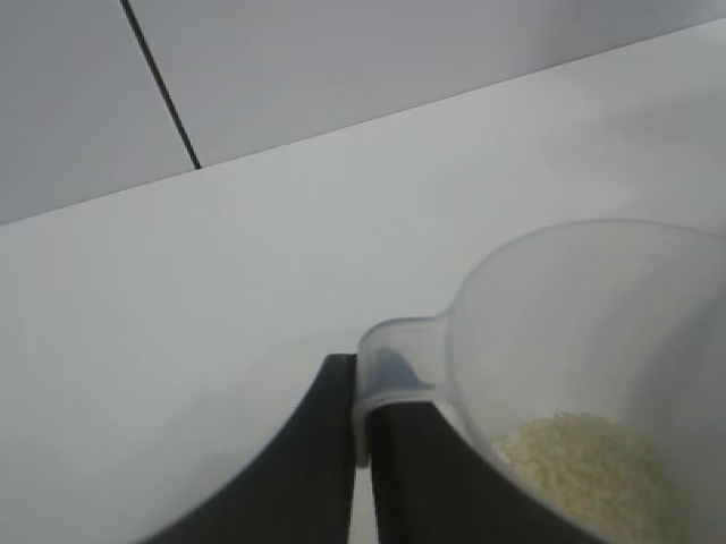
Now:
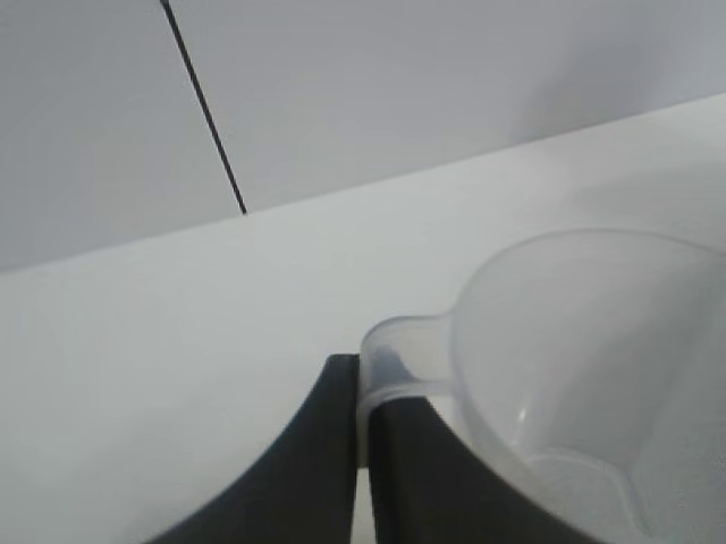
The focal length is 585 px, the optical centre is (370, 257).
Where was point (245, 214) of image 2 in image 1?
[201, 169]
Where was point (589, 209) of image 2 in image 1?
[628, 139]
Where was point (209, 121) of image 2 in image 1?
[142, 48]
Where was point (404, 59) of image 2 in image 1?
out of view
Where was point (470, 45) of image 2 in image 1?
out of view
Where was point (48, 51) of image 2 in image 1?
out of view
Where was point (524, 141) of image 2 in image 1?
[537, 67]
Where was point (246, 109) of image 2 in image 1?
[189, 30]
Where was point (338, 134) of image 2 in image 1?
[309, 62]
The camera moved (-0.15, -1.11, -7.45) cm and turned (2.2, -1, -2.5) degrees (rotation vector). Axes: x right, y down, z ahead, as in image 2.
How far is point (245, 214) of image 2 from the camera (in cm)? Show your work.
In image 1: (201, 169)
Lens distortion: small
Without the rotation = (201, 169) rotated by (-2.2, 1, 2.5) degrees = (216, 185)
Disparity in x = 216 - 245 = -29 px
Pixels from centre = 216 - 370 = -154 px
Depth = (focal length * move right - pixels from centre * move ahead) / disparity = (585 * (-0.15) - (-154) * (-7.45)) / (-29) = (-87.75 - 1147.3) / (-29) = -1235.05 / (-29) = 42.6 cm
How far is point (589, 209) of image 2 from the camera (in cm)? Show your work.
In image 1: (628, 139)
Lens distortion: small
Without the rotation = (628, 139) rotated by (-2.2, 1, 2.5) degrees = (643, 173)
Disparity in x = 643 - 589 = 54 px
Pixels from centre = 643 - 370 = 273 px
Depth = (focal length * move right - pixels from centre * move ahead) / disparity = (585 * (-0.15) - 273 * (-7.45)) / 54 = (-87.75 - (-2033.85)) / 54 = 1946.1 / 54 = 36.0 cm
